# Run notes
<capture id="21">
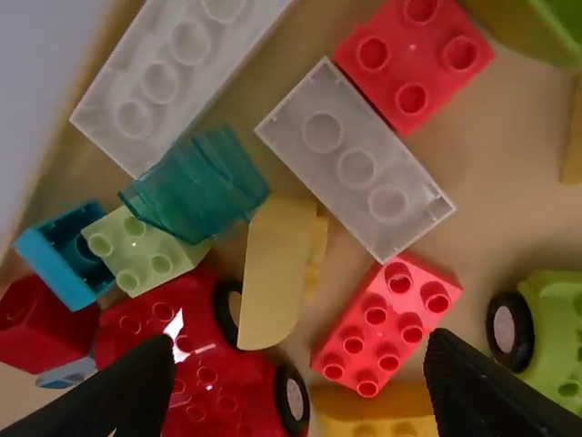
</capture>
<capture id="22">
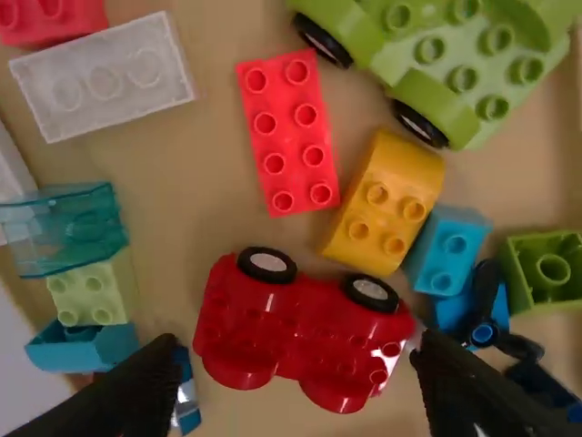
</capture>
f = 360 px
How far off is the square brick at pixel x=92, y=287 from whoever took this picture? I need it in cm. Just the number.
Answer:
16.0
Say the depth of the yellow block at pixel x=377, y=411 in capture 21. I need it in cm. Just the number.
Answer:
15.0
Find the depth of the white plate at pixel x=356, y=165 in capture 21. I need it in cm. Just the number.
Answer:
11.7
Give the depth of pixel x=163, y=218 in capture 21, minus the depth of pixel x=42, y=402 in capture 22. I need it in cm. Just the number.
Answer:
-9.6
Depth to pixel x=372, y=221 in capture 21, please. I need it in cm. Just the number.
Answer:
12.2
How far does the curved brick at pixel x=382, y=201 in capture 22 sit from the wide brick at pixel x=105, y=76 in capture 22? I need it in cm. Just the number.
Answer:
11.9
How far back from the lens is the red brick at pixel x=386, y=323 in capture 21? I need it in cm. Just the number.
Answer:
13.9
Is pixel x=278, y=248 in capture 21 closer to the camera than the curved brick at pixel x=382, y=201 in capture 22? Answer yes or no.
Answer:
Yes
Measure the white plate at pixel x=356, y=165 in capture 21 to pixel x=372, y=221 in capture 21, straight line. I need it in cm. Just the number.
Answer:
2.0
